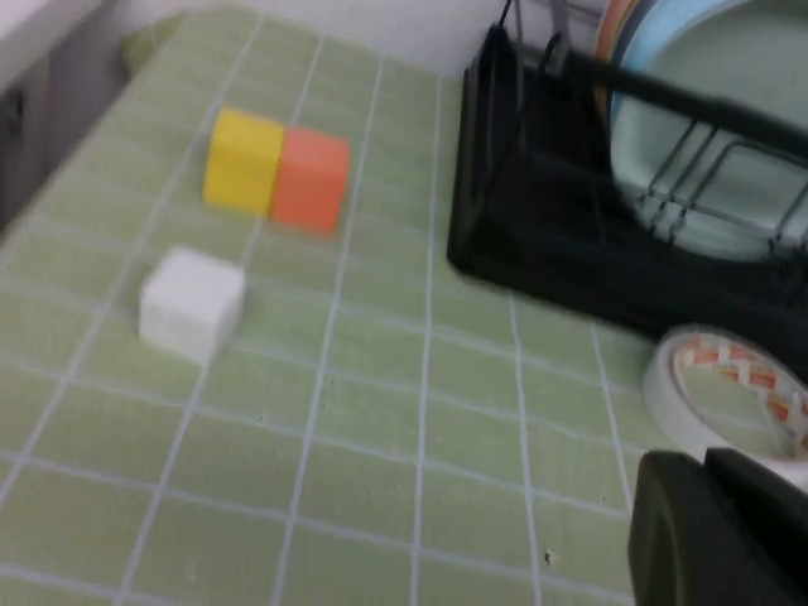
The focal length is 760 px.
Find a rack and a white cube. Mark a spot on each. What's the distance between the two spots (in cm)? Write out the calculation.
Rack: at (530, 241), depth ≈ 43.5 cm
White cube: at (191, 304), depth ≈ 32.4 cm
Difference across the image ≈ 16.7 cm
Depth difference = 43.5 − 32.4 = 11.1 cm
Total distance = √(difference across the image² + depth difference²) = √(16.7² + 11.1²) = 20.1 cm
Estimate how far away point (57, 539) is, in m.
0.260
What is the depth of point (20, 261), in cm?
35.2
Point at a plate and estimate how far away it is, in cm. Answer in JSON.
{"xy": [717, 70], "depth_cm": 47.9}
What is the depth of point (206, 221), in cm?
41.5
